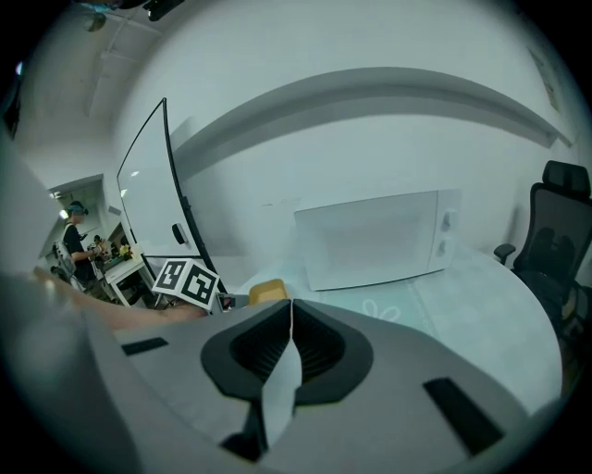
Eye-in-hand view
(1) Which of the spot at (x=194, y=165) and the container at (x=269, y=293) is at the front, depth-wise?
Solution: That would be the container at (x=269, y=293).
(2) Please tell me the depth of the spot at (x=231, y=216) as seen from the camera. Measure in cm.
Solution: It's 86.5 cm away.
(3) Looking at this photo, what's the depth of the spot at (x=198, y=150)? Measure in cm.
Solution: About 74.3 cm from the camera.
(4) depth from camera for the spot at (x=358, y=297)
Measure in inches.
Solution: Maybe 13.5 in.
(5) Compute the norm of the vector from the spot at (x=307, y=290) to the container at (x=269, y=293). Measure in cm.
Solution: Just about 12.4 cm.
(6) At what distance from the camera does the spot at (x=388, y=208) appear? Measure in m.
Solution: Roughly 0.272 m.
